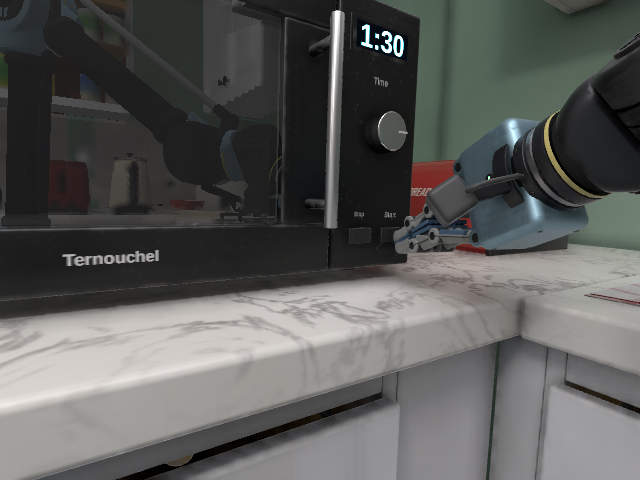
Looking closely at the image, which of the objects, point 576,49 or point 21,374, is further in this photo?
point 576,49

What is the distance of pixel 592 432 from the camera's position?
1.112 ft

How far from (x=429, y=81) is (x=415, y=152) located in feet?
0.696

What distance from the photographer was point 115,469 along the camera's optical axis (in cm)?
22.6

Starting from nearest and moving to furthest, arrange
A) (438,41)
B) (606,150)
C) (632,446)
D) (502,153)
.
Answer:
(606,150) < (502,153) < (632,446) < (438,41)

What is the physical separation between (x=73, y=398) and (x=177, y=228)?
6.25 inches

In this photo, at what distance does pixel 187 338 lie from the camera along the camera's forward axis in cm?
24.0

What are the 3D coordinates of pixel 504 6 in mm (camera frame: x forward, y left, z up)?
(1026, -480, 607)

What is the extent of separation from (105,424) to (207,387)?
1.90 inches

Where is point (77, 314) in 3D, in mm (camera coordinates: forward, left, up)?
(280, 172, -53)

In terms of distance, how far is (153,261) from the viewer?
0.305 meters

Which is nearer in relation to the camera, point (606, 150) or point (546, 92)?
point (606, 150)

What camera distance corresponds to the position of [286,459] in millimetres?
268

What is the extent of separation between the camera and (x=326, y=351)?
0.251m

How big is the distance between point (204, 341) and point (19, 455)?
0.095m

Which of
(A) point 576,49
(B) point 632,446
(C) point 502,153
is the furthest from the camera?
(A) point 576,49

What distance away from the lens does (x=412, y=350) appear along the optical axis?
0.971 feet

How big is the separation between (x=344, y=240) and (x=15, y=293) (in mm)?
271

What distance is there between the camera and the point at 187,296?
1.108 ft

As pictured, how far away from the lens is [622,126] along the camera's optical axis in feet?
0.717

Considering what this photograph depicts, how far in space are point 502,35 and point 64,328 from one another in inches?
46.13

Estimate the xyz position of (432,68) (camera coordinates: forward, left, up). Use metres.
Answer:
(1.155, -0.330, 0.502)

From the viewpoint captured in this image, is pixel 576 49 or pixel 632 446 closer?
pixel 632 446
